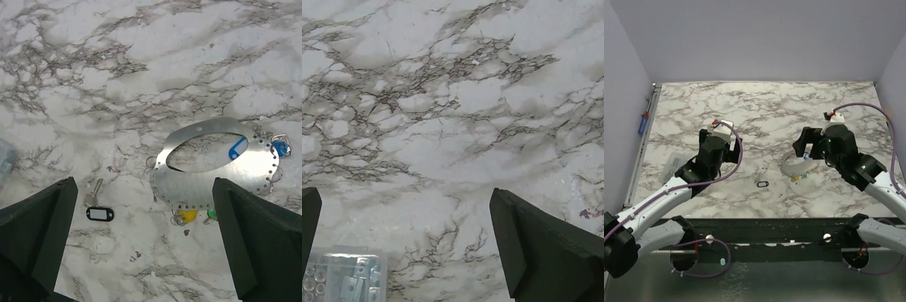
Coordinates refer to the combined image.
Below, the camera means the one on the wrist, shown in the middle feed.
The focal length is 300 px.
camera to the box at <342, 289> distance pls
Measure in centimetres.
Around 25 centimetres.
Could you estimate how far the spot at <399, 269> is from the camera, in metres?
Around 0.28 metres.
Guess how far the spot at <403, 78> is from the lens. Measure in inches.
Around 14 inches.
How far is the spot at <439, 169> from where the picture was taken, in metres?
Around 0.31 metres.
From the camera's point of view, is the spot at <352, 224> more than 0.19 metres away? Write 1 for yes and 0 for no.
1
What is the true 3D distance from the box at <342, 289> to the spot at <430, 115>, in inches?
Around 8 inches.
